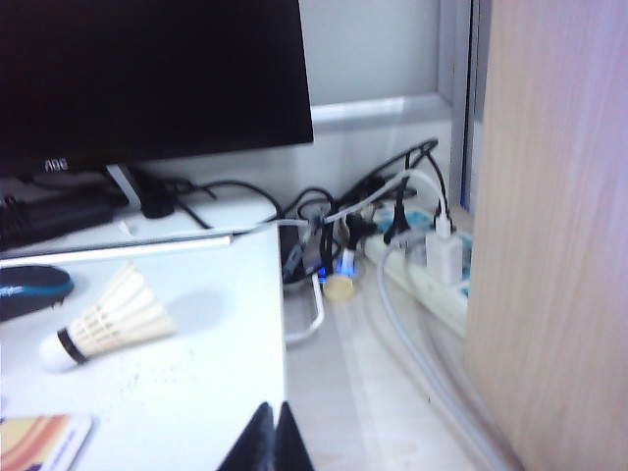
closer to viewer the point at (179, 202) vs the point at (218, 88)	The point at (218, 88)
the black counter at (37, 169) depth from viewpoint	Not found
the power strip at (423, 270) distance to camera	438 mm
